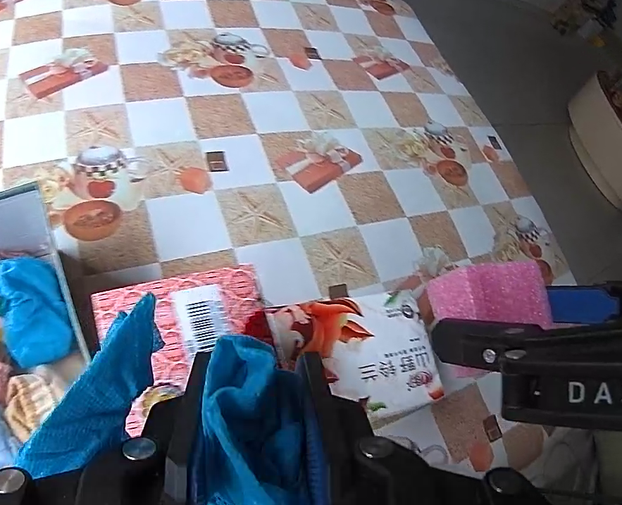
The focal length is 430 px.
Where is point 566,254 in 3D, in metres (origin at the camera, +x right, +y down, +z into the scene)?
(0.983, 0.005, 1.449)

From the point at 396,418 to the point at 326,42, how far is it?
49.3 centimetres

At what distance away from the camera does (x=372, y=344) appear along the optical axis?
306 mm

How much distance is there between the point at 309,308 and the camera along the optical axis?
11.97 inches

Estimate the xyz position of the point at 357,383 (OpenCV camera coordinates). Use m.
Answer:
(0.033, 0.090, 0.288)

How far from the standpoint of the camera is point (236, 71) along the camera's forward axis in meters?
0.478

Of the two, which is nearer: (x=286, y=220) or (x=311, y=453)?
(x=311, y=453)

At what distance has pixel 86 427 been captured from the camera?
103mm

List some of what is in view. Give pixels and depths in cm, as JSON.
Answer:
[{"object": "blue cloth", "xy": [259, 446], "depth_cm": 9.2}]

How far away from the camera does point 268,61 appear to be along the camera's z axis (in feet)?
1.660

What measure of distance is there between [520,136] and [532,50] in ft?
3.543

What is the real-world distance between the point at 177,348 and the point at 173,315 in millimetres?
15

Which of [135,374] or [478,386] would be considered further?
[478,386]

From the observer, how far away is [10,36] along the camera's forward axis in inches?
15.18

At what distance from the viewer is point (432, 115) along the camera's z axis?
22.61 inches

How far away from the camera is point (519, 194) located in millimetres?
569

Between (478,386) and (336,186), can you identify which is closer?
(478,386)

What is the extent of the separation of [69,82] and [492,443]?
0.574 metres
